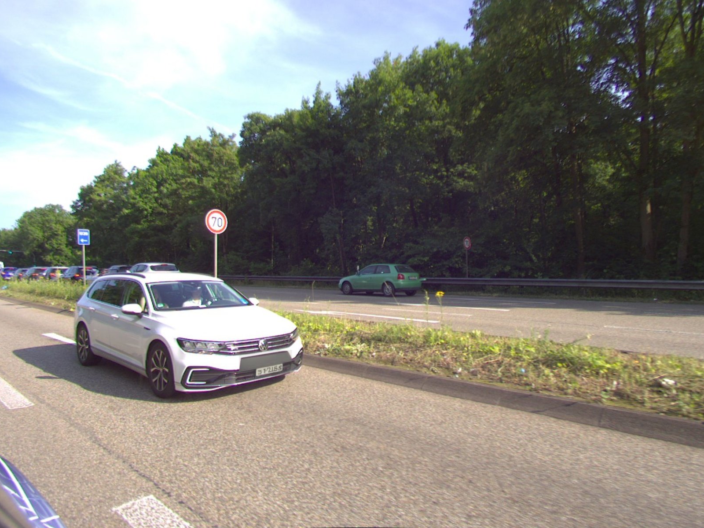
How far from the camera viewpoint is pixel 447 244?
2383 centimetres

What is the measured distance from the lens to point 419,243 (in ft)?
84.4

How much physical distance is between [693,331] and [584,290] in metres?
11.2

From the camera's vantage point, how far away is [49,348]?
877cm

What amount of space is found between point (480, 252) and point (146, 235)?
3981cm

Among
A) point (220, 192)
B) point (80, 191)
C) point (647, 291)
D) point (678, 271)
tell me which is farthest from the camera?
point (80, 191)

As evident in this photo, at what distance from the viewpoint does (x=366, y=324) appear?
8387 mm

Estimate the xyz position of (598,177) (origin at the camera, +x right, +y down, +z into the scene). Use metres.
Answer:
(11.08, -3.76, 19.45)

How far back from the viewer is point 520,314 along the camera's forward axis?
10.9 metres

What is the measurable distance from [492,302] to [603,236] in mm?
10971

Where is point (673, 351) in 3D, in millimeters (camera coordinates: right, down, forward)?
(4592, 1217, 6158)

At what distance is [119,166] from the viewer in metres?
63.9

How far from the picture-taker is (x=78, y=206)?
221ft

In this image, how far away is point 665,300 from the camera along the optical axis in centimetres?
1470

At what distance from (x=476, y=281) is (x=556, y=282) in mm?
3554

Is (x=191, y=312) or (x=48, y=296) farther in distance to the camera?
(x=48, y=296)

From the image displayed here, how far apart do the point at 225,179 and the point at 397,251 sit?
76.2 ft

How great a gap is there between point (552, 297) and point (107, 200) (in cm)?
6137

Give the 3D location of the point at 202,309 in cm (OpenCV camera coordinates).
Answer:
(-211, 63, 626)

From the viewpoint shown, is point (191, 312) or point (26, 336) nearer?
point (191, 312)

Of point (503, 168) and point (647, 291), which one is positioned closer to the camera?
point (647, 291)

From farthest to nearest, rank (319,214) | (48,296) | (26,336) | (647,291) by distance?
(319,214)
(48,296)
(647,291)
(26,336)

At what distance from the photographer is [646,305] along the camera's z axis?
13761 mm
